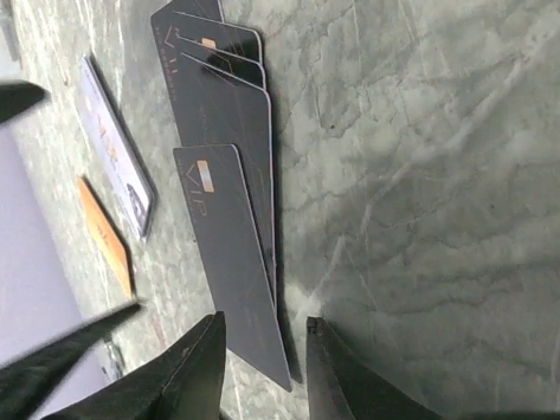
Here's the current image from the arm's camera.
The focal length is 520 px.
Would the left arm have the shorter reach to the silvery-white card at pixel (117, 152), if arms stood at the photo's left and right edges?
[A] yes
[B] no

A

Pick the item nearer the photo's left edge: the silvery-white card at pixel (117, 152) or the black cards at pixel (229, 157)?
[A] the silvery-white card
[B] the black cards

A

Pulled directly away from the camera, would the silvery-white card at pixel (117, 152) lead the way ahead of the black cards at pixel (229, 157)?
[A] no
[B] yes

B

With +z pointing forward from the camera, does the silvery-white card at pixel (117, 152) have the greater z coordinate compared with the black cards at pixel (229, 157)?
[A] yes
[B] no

A

